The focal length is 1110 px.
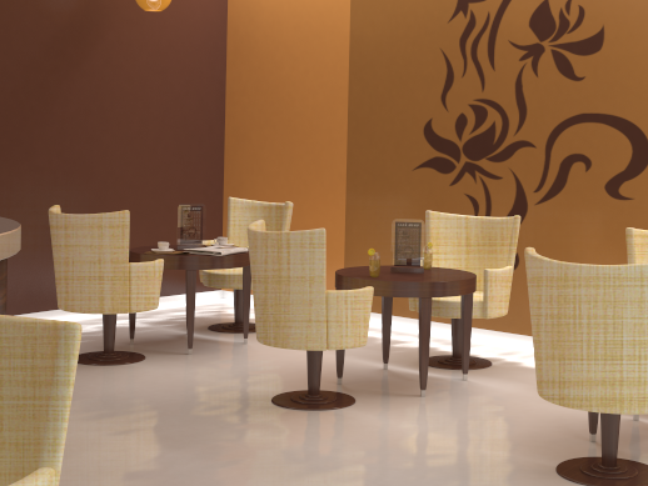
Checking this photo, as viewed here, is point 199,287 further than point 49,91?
Yes

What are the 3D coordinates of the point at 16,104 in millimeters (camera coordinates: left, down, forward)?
(2330, -1063, 8579)

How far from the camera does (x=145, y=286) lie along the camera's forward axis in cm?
734

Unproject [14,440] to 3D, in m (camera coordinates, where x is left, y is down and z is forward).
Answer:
(0.80, 0.51, 2.99)

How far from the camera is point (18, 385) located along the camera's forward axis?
3.00 meters

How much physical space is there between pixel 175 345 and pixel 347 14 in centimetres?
310

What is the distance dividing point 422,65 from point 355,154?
3.23 feet

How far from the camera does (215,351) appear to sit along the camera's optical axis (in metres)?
7.90

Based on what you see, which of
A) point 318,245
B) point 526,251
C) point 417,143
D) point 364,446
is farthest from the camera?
point 417,143

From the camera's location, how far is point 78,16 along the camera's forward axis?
897 cm

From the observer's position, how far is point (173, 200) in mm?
9882

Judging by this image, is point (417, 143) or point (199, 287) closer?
point (417, 143)

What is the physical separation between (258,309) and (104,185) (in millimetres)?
3504

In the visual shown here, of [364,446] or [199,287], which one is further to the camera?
[199,287]

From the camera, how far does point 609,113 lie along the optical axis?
754 centimetres

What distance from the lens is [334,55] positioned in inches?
365

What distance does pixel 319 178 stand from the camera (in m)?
9.47

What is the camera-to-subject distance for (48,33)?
875cm

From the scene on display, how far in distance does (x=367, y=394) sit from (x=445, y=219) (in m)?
1.73

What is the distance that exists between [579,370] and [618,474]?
589mm

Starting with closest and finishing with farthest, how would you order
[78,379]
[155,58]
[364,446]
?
[364,446]
[78,379]
[155,58]

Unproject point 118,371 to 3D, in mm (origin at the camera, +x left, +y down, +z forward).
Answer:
(1290, 805, 7189)

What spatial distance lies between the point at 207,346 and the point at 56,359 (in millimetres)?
5360
